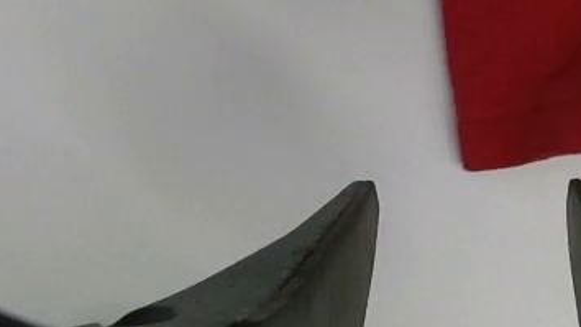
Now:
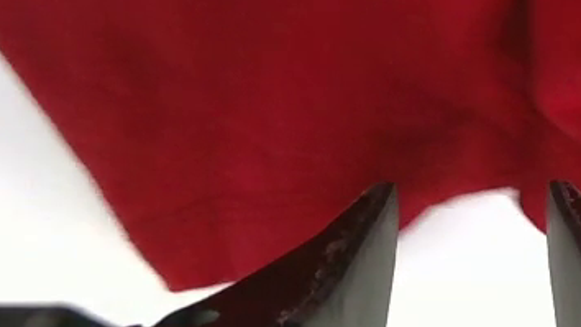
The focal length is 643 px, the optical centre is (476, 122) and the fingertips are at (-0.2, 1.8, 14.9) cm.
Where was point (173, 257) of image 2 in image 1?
[482, 148]
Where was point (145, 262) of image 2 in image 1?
[460, 151]
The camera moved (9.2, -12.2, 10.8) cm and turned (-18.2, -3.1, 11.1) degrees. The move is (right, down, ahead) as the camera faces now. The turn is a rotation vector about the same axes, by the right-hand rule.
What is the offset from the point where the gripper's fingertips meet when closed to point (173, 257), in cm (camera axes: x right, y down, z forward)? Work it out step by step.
In image 1: (482, 148)
Lens distortion: small
Corrected for the turn = (482, 148) rotated by (18.2, 3.1, -11.1) degrees = (502, -65)
Shift in x = 502 − 173 = 329 px
Pixels from centre = 502 − 476 = 26 px
Depth = (focal length × move right − pixels from centre × move ahead) / shift = (643 × 9.2 − 26 × 10.8) / 329 = (5915.6 − 280.8) / 329 = 5634.8 / 329 = 17.1 cm
Right of the camera = (x − centre x) × depth / focal length = (173 − 476) × 17.1 / 643 = -8.1 cm
Down from the camera = (y − centre y) × depth / focal length = (257 − 122) × 17.1 / 643 = 3.6 cm
From the fingertips = (right, down, depth) − fingertips = (-8.1, 3.6, 17.1) − (-0.2, 1.8, 14.9) = (-7.9, 1.8, 2.2) cm
Is that point where the fingertips would close? no
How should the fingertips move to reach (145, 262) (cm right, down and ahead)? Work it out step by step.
In image 1: (460, 151)
Lens distortion: small
Corrected for the turn = (460, 151) rotated by (18.2, 3.1, -11.1) degrees = (481, -57)
Shift in x = 481 − 145 = 336 px
Pixels from centre = 481 − 476 = 5 px
Depth = (focal length × move right − pixels from centre × move ahead) / shift = (643 × 9.2 − 5 × 10.8) / 336 = (5915.6 − 54) / 336 = 5861.6 / 336 = 17.4 cm
Right of the camera = (x − centre x) × depth / focal length = (145 − 476) × 17.4 / 643 = -9.0 cm
Down from the camera = (y − centre y) × depth / focal length = (262 − 122) × 17.4 / 643 = 3.8 cm
From the fingertips = (right, down, depth) − fingertips = (-9.0, 3.8, 17.4) − (-0.2, 1.8, 14.9) = (-8.8, 2.0, 2.5) cm
Is that point where the fingertips would close? no
